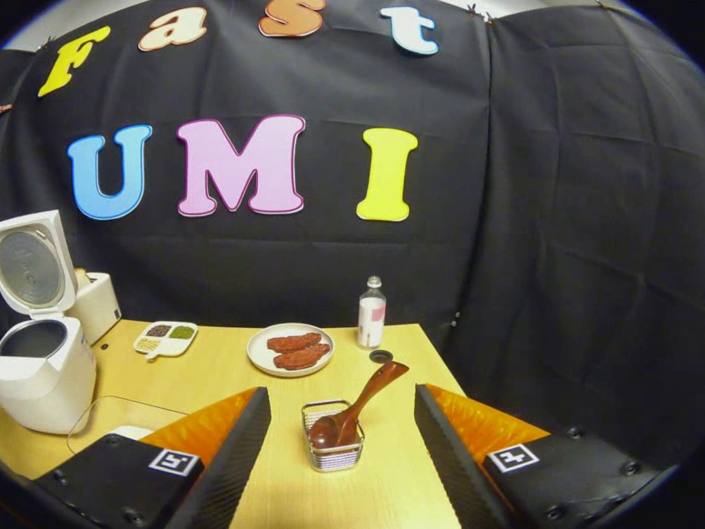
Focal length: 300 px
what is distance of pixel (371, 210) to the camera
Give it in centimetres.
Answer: Its depth is about 79.5 centimetres.
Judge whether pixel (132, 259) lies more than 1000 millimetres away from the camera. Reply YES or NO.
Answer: NO
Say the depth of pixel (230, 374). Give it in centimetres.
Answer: Roughly 51.9 centimetres from the viewpoint.
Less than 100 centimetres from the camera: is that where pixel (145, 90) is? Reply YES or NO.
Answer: YES
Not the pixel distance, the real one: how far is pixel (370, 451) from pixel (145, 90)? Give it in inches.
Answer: Estimated: 43.6 inches.
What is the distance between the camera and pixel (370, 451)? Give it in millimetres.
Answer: That's 351 millimetres.
